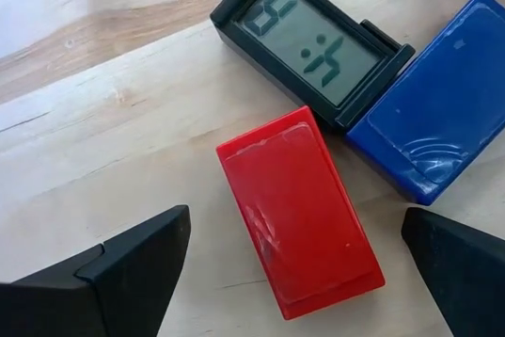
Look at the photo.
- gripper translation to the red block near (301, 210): right by 0.0 centimetres, up by 1.1 centimetres, back by 1.2 centimetres
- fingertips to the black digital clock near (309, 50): right by 0.3 centimetres, up by 5.8 centimetres, forward by 1.1 centimetres
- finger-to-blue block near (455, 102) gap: 6.3 centimetres
